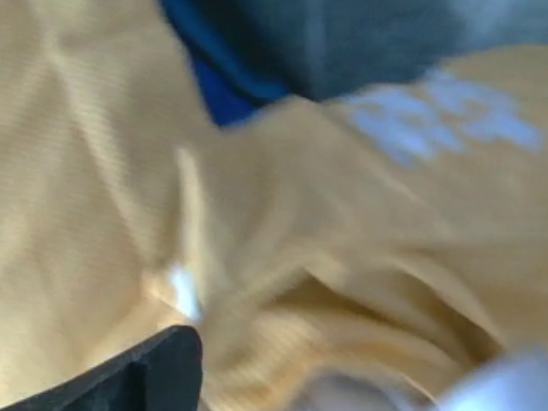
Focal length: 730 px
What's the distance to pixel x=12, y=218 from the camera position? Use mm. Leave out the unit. 249
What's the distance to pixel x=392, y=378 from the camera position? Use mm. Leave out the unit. 223
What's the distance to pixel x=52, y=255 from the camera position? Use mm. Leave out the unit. 246
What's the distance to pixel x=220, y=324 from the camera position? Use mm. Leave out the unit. 213
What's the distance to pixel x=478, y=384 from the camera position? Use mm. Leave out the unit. 220
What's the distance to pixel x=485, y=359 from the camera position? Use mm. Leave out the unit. 224
